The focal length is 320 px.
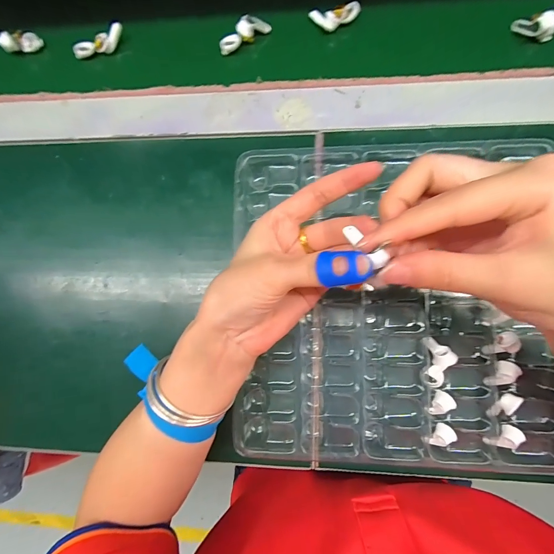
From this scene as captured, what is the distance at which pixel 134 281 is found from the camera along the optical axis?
0.973ft

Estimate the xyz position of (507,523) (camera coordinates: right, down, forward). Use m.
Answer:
(0.149, 0.160, 0.197)

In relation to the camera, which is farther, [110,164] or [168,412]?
[110,164]

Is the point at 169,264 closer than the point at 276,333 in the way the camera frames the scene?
No

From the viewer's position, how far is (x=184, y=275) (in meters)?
0.293

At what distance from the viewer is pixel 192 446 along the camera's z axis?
9.83 inches

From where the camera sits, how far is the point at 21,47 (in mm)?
335

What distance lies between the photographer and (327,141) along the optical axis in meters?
0.294

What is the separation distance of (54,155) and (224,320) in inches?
10.52

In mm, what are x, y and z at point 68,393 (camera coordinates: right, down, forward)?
(-235, 132, 348)

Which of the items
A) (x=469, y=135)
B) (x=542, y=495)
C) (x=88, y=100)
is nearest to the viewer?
(x=469, y=135)

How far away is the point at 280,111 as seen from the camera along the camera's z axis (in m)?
0.302

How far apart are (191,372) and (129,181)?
206 mm

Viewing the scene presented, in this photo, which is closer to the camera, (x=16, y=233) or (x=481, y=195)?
(x=481, y=195)

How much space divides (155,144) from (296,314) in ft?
0.712

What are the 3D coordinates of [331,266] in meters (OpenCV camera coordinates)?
(0.028, -0.005, 0.164)

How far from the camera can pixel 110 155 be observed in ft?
1.016

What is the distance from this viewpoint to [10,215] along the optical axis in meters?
0.318

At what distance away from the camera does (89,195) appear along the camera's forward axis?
0.309 meters

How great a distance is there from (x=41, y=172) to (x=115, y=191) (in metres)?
0.078

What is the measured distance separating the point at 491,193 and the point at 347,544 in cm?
20.8

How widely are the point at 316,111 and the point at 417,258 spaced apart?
0.669 feet

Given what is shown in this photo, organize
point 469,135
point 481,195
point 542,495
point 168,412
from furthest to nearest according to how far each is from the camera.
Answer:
point 542,495, point 469,135, point 168,412, point 481,195
